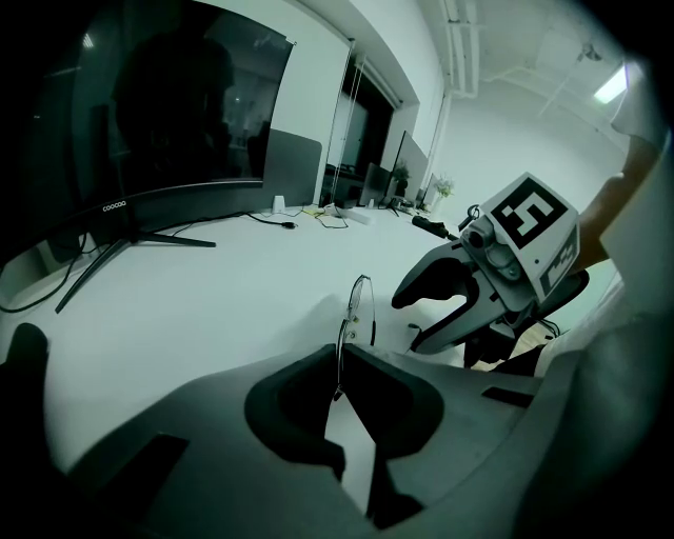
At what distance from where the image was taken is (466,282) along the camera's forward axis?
15.7 cm

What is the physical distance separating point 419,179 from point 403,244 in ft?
3.352

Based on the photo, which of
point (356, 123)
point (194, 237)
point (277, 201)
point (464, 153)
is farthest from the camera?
point (464, 153)

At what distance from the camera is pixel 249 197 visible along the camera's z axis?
0.417 meters

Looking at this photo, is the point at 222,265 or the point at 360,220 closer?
the point at 222,265

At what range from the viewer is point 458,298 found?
1.002 ft

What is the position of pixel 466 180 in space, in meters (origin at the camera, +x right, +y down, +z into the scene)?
(2.067, -1.460, 1.984)

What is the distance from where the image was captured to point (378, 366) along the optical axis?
2.86 inches

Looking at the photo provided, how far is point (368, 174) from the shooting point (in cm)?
79.2

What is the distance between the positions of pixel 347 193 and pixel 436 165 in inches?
81.09

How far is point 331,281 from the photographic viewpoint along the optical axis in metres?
0.269

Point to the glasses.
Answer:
[355, 300]

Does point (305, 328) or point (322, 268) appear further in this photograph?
point (322, 268)

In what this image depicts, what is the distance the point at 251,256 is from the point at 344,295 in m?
0.189

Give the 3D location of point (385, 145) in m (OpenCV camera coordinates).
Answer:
(0.474, -1.260, 1.339)

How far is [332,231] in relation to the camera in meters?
0.470

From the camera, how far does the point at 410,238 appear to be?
60.0 cm

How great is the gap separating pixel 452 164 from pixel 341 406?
323.5 cm
